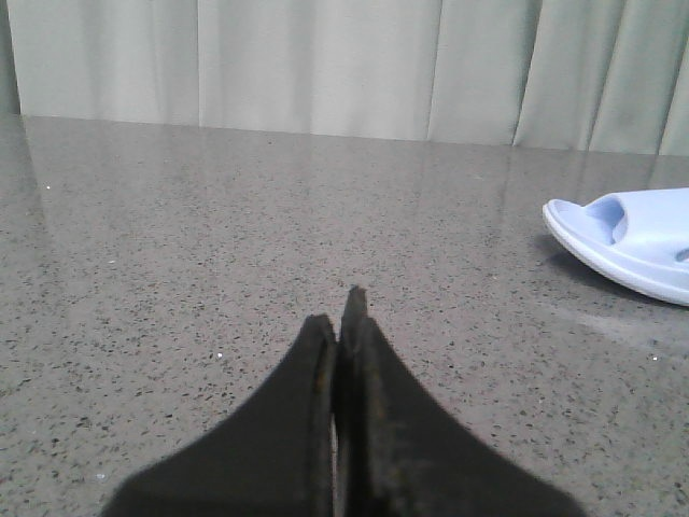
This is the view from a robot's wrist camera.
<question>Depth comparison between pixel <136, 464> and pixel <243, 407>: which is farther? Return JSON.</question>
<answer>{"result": "pixel <136, 464>"}</answer>
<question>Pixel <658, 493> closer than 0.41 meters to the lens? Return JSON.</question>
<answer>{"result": true}</answer>
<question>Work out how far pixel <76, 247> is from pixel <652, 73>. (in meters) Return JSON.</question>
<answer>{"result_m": 0.693}</answer>
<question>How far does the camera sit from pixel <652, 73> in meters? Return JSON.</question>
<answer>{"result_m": 0.681}</answer>
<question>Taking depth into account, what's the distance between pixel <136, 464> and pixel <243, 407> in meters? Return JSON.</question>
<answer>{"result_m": 0.149}</answer>
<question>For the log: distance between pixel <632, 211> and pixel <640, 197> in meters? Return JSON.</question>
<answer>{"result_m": 0.024}</answer>
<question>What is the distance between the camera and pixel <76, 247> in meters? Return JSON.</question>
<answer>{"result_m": 0.370}</answer>
